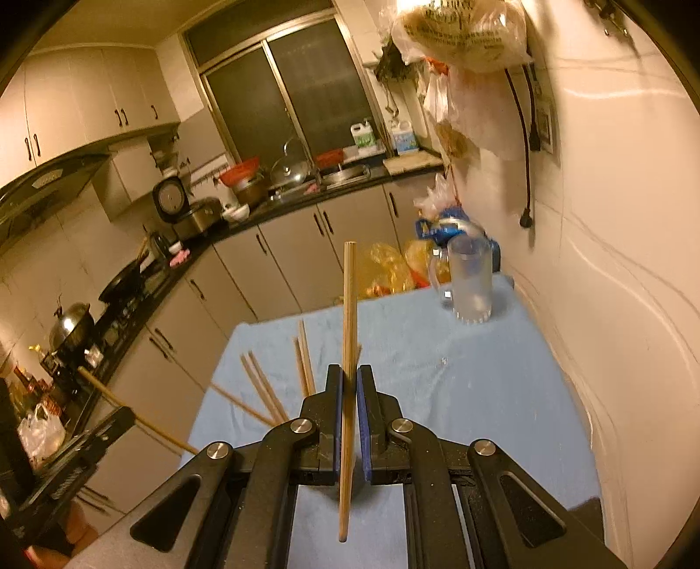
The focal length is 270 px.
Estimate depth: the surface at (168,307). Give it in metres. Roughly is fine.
That's 1.10 m.
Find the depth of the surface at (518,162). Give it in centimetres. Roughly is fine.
It's 48 cm away.
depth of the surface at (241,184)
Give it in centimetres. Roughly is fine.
Close to 158 cm.
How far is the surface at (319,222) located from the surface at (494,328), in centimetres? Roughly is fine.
About 117 cm.
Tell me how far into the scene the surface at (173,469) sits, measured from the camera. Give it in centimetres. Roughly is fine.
I'd say 84 cm.
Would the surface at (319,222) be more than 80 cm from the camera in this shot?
yes
